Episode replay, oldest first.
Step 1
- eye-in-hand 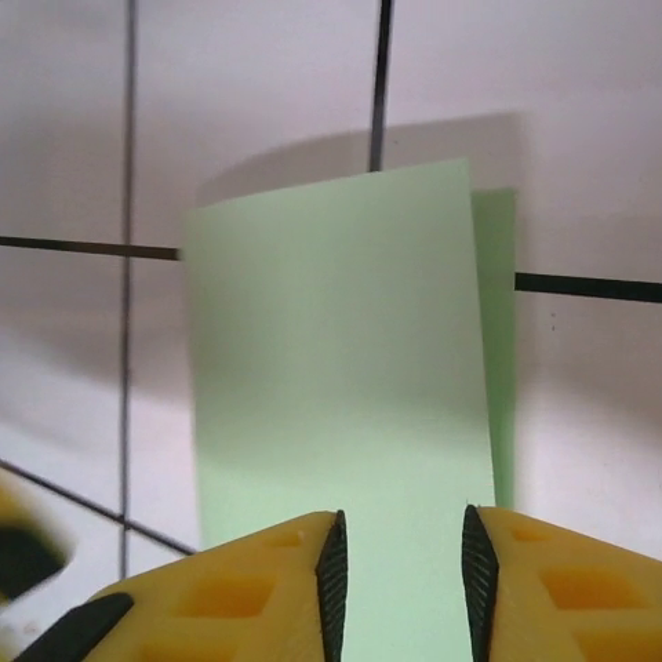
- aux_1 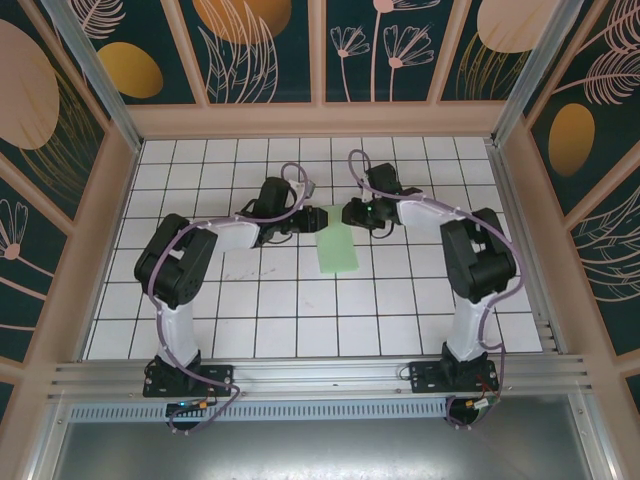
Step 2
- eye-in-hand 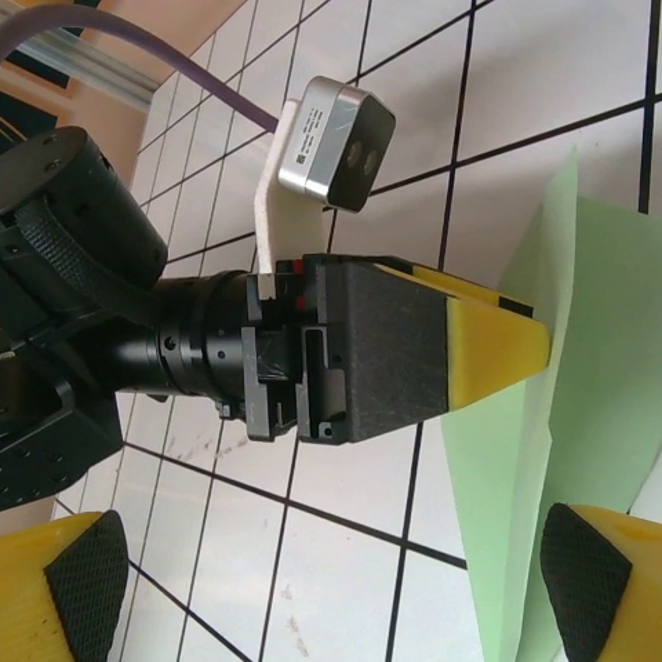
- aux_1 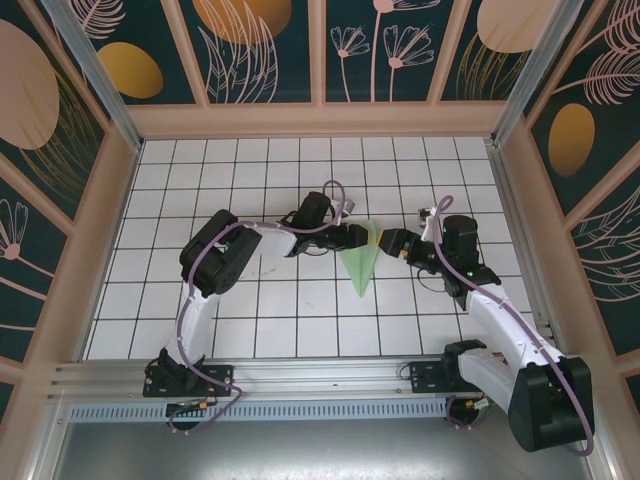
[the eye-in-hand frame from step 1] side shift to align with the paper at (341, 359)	Left 0.016 m
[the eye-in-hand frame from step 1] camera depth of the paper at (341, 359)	0.146 m
